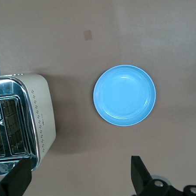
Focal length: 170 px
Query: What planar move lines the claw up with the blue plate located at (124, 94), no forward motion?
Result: Roughly 11.4 centimetres to the right and 3.0 centimetres up.
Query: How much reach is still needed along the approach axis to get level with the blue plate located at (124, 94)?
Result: Looks like 39.4 centimetres.
